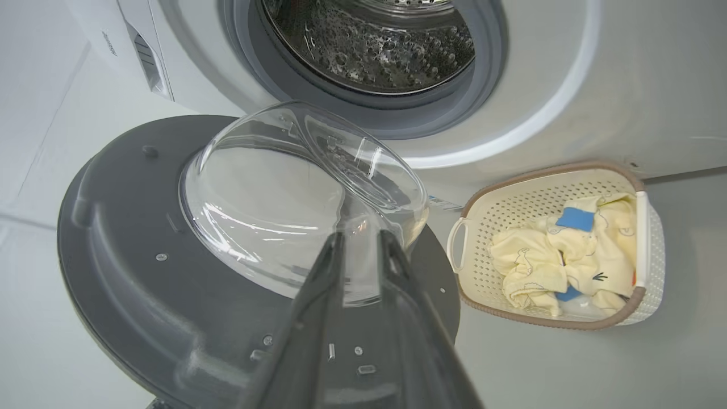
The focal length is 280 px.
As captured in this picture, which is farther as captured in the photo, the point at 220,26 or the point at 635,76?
the point at 220,26

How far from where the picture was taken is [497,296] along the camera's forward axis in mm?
501

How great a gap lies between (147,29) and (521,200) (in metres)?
0.610

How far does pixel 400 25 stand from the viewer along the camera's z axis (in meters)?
0.541

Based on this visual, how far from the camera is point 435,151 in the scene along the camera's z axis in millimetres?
499

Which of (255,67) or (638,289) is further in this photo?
(255,67)

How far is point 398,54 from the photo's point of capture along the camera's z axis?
0.526 m

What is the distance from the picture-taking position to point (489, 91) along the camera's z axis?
325 millimetres

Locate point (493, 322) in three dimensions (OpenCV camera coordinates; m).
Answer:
(0.271, 0.245, 0.578)

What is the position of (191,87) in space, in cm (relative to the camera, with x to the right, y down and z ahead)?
(-26.2, -17.8, 42.7)

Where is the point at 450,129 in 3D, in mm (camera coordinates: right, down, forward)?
(133, -113, 427)

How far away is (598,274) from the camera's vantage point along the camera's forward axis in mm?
372

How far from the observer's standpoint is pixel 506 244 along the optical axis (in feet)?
1.684

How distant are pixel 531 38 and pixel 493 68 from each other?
0.149 feet

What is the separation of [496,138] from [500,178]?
0.113m

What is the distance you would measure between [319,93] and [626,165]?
45.6 cm

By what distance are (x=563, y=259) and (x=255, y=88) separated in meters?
0.555

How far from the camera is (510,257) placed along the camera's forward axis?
52.0 centimetres

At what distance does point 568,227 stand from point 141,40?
66.9 cm

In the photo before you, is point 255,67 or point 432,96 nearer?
point 255,67

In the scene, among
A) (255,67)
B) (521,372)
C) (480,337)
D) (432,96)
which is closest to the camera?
(255,67)

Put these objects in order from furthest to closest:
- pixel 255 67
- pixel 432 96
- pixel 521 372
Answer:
1. pixel 521 372
2. pixel 432 96
3. pixel 255 67

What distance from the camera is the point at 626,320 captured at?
0.311 m
